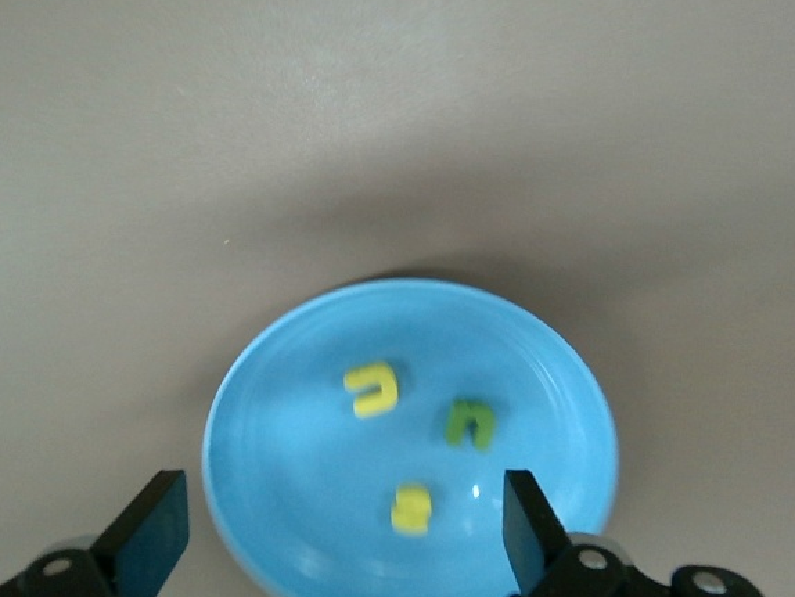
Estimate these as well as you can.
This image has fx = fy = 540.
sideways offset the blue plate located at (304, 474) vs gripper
1.2 inches left

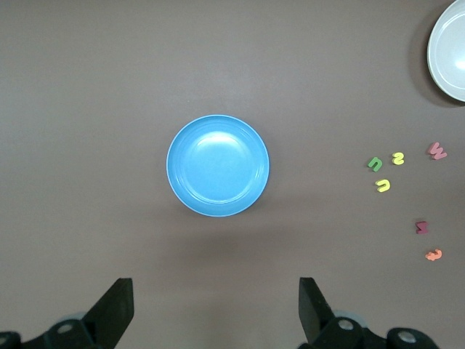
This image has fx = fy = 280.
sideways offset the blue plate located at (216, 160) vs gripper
1.0 inches left

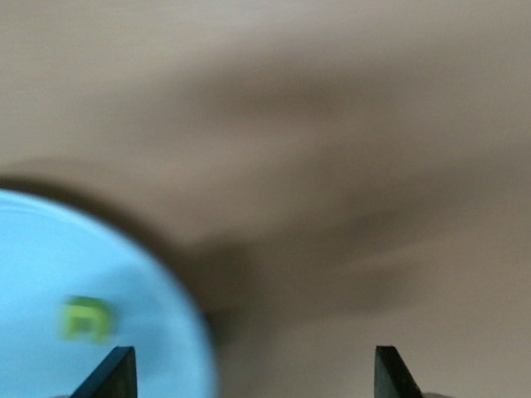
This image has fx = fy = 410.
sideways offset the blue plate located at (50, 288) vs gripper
4.3 inches left

